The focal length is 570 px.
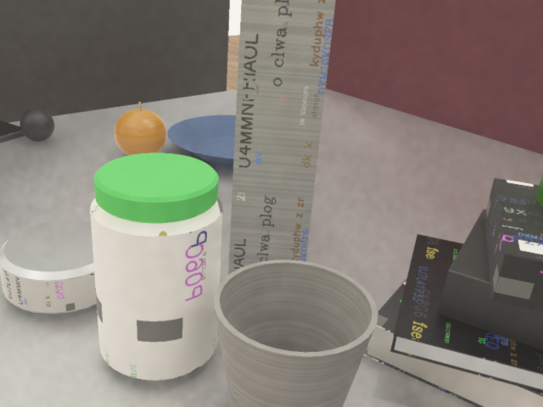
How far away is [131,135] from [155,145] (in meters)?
0.03

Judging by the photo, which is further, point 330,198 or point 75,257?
point 330,198

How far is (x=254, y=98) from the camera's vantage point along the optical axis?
1.189 feet

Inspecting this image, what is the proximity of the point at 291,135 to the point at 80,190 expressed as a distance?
0.968 feet

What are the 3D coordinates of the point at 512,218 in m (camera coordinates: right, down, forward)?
(0.144, 0.009, 0.345)

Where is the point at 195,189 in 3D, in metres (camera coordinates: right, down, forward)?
(-0.040, -0.007, 0.303)

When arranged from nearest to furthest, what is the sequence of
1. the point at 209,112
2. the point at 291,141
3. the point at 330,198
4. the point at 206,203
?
1. the point at 206,203
2. the point at 291,141
3. the point at 330,198
4. the point at 209,112

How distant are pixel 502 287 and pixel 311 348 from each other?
11.3 centimetres

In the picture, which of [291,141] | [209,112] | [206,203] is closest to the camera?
[206,203]

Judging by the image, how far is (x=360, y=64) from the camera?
3.222ft

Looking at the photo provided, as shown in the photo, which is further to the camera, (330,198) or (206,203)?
(330,198)

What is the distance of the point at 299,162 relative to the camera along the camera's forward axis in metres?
0.38

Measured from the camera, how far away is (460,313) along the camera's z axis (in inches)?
13.81

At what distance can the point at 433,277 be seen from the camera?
0.40 meters

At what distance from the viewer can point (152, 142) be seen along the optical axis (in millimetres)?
647

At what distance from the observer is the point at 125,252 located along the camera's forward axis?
0.983ft

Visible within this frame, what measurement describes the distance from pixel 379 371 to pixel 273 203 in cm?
13.0

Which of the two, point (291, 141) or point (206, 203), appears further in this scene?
point (291, 141)

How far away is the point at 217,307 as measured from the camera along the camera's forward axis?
28.6cm

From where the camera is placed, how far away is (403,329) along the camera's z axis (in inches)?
13.48

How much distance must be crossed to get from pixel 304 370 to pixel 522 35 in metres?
0.67

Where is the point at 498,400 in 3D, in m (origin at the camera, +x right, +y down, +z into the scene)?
(0.132, 0.115, 0.337)

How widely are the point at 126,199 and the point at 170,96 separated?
95.6cm
